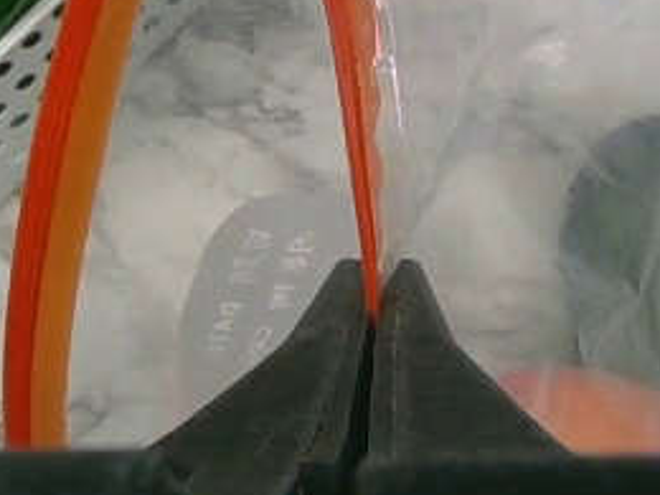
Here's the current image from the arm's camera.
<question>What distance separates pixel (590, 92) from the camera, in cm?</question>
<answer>36.5 centimetres</answer>
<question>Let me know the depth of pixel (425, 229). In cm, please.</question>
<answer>37.2 centimetres</answer>
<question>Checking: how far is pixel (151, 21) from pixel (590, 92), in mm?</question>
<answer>177 millimetres</answer>
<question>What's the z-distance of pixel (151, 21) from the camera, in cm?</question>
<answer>40.4 centimetres</answer>
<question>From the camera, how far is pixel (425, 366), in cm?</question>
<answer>10.1 centimetres</answer>
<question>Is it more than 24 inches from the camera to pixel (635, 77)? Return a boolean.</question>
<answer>false</answer>
